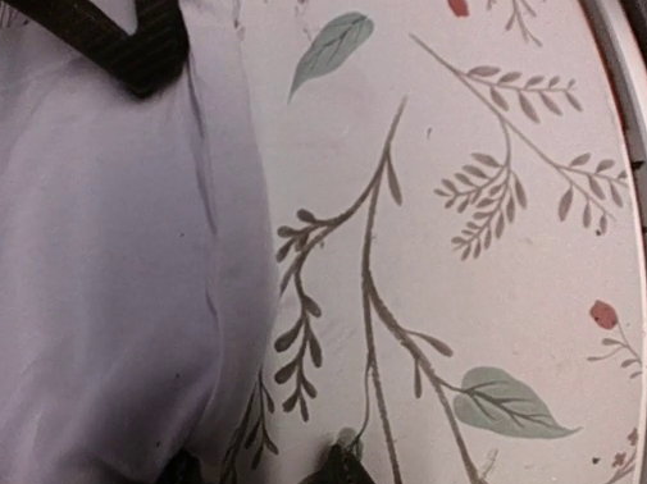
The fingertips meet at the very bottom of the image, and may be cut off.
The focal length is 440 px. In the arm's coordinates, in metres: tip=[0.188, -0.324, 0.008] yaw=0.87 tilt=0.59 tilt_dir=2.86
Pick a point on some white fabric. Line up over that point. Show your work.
White fabric: pixel (68, 274)
Going straight down, the gripper lands at: (270, 461)
Offset right in the picture: about -0.056 m
Offset up in the picture: about 0.047 m
Picture right, in the arm's axes = (cos(yaw), sin(yaw)) = (cos(0.87), sin(0.87)) = (0.645, 0.764)
Picture up, in the arm's axes = (-sin(yaw), cos(yaw)) = (-0.764, 0.645)
Move = offset right * picture right + offset up * picture up = -0.056 * (0.645, 0.764) + 0.047 * (-0.764, 0.645) = (-0.072, -0.012) m
Target = tip + move = (0.188, -0.324) + (-0.072, -0.012) = (0.116, -0.336) m
Length of the move = sqrt((-0.072)^2 + (-0.012)^2) = 0.073 m
Lined up already (within 0.02 m)? 0.073 >= 0.02, so no
